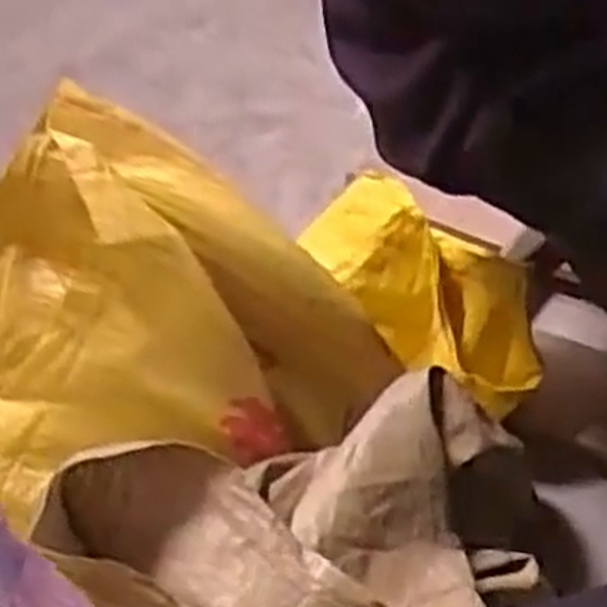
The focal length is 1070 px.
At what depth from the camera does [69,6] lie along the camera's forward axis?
6.393 ft

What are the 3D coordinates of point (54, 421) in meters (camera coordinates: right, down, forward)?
(-0.189, 0.094, 0.860)

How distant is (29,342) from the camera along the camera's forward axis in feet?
2.89

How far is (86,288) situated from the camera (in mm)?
818

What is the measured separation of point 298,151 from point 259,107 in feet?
0.45

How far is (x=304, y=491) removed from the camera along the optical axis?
31.87 inches

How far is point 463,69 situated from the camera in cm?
76.8

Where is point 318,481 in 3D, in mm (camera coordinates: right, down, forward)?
(11, 133, 795)

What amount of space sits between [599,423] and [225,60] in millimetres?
940

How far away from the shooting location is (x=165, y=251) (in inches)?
31.06

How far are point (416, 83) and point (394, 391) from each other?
0.755ft

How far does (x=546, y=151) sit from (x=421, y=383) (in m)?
0.21

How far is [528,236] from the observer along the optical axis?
48.02 inches

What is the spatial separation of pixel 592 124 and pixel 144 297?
1.124 ft

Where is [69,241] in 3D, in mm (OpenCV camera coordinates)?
(-180, -46, 891)

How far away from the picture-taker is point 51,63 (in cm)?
177.1

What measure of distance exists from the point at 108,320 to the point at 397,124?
0.26m

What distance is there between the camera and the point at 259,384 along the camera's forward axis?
844mm
